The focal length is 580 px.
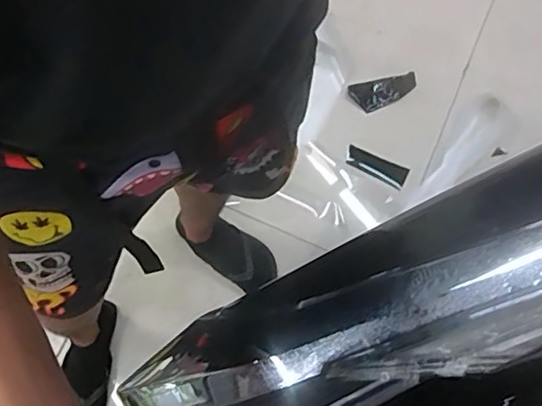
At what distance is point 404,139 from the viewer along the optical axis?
146.8cm

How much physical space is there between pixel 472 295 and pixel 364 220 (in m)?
1.037

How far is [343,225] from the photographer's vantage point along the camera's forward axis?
4.608 ft

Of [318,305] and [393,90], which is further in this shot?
[393,90]

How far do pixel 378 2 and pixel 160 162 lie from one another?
122.8 centimetres

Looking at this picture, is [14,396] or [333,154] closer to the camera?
[14,396]

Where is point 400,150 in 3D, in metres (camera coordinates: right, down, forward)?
(0.327, -0.132, 1.462)

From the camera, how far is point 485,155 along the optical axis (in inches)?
56.58

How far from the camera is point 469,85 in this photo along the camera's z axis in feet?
4.978

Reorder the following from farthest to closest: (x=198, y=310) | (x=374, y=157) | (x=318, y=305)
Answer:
(x=374, y=157)
(x=198, y=310)
(x=318, y=305)

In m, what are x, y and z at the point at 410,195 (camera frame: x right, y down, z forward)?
(0.348, -0.019, 1.442)

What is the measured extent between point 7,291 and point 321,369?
0.204 metres

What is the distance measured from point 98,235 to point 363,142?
38.95 inches

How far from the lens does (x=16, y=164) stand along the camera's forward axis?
1.511 feet

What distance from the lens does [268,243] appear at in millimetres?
1349

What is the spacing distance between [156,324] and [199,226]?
0.261 metres

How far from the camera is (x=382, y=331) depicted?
387 mm

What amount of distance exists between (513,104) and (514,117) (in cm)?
3.8

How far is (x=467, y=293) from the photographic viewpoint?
0.384 metres

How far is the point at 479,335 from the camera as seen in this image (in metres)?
0.354

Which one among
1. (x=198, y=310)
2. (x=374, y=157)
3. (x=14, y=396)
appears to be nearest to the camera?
(x=14, y=396)

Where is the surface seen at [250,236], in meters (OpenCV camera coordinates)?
(-0.048, 0.079, 1.344)

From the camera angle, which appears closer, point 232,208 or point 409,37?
point 232,208
